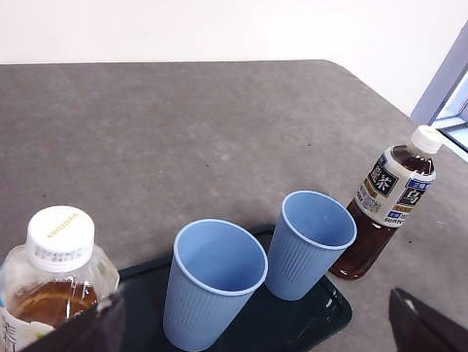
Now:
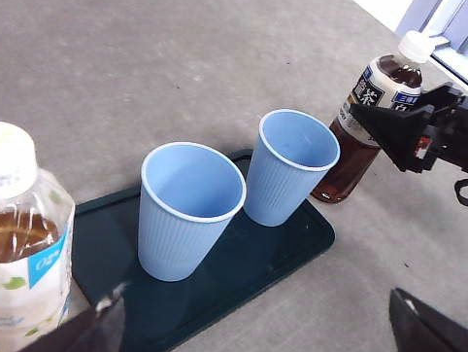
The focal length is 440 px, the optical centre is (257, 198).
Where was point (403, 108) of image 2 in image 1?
[416, 193]
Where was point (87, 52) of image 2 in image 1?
[128, 132]
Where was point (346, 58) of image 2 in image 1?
[363, 141]
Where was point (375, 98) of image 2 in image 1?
[389, 183]
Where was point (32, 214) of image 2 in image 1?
[85, 285]
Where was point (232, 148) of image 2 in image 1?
[255, 223]
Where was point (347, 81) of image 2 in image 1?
[364, 162]
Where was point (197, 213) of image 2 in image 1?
[222, 286]
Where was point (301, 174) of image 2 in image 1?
[320, 252]
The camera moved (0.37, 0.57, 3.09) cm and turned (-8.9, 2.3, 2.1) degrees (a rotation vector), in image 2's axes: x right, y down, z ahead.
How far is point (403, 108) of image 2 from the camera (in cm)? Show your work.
Match in image 1: (416, 193)
Lens distortion: small
Corrected for the turn = (416, 193) rotated by (8.9, -2.3, -2.1) degrees = (397, 119)
Disparity in y = 119 - 108 = 11 px
Pixels from centre = 119 - 198 = -79 px
Depth = (focal length * move down - pixels from centre * move ahead) / disparity = (440 * 0.57 - (-79) * 3.09) / 11 = (250.8 - (-244.11)) / 11 = 494.91 / 11 = 45.0 cm
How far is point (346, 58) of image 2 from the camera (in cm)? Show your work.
Match in image 1: (363, 141)
Lens distortion: small
Corrected for the turn = (363, 141) rotated by (8.9, -2.3, -2.1) degrees = (344, 67)
Disparity in y = 67 - 58 = 9 px, too small to triangulate
Depth by eye ~ 81.9 cm
